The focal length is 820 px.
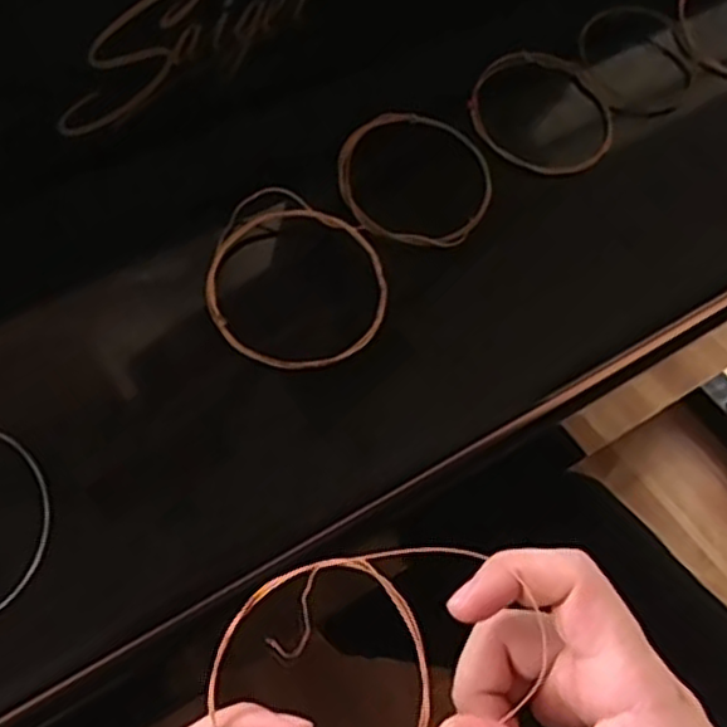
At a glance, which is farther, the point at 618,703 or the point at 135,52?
the point at 135,52

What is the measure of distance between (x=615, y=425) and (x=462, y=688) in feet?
3.229

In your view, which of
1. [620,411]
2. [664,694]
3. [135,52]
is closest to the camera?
[664,694]

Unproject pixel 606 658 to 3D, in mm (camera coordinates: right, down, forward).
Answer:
(71, 86, 237)

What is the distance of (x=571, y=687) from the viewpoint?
250 millimetres

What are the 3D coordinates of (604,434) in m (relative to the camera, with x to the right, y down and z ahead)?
(0.348, 0.103, 1.180)

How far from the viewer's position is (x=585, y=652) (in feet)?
0.793

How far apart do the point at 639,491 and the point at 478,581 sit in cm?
96.6

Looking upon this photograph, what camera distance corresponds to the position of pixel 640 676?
233 millimetres

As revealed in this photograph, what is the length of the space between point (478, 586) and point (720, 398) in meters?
1.024

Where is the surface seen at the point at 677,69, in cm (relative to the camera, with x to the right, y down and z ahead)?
(16.8, -15.7, 43.8)

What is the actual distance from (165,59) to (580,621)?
27.3 centimetres

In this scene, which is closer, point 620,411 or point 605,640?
point 605,640

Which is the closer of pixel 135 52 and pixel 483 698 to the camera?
pixel 483 698

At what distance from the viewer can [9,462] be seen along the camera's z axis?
4.418ft

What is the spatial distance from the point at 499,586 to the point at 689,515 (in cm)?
97.5

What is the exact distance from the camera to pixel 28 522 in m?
1.370

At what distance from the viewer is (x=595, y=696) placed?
0.241 metres

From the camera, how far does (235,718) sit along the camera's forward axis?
0.783 ft

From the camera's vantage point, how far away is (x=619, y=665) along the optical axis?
9.25 inches

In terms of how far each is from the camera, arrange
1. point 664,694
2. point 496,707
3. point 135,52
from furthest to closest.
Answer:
point 135,52 → point 496,707 → point 664,694

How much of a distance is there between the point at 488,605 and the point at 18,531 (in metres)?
1.274

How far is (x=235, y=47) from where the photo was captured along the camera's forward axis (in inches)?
14.12
